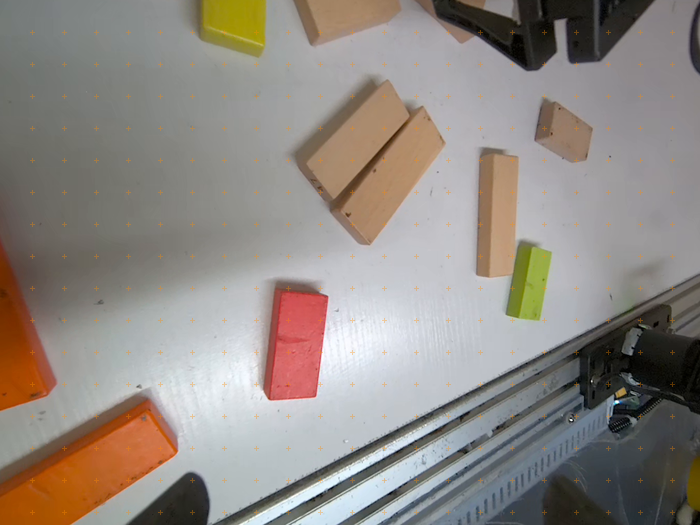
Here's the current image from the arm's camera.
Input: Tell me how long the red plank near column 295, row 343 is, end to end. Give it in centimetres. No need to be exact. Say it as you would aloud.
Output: six centimetres
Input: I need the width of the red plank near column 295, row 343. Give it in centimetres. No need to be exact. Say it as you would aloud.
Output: three centimetres
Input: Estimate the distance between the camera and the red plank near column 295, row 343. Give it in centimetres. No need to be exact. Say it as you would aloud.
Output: twenty centimetres
